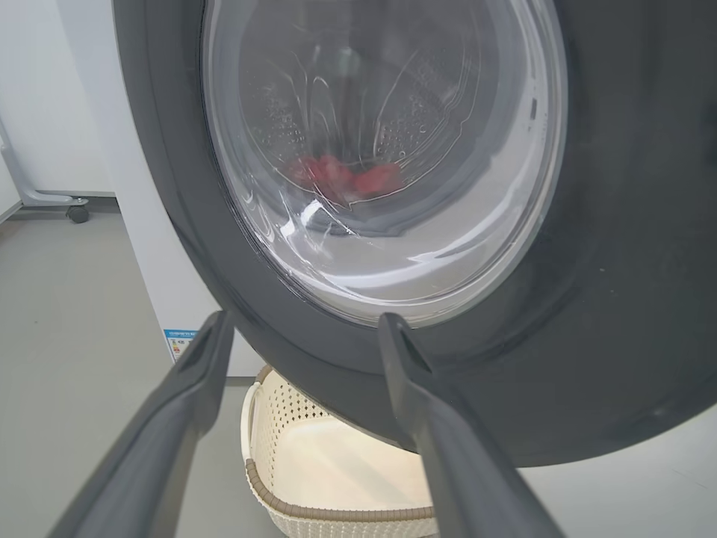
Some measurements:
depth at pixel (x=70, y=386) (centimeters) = 56
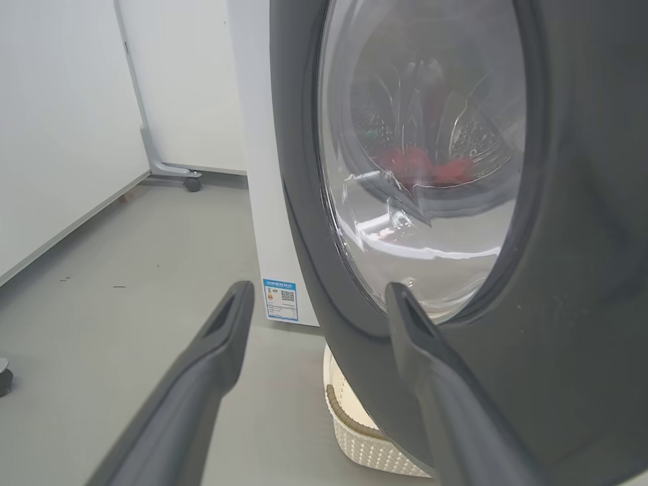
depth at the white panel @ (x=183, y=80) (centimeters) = 107
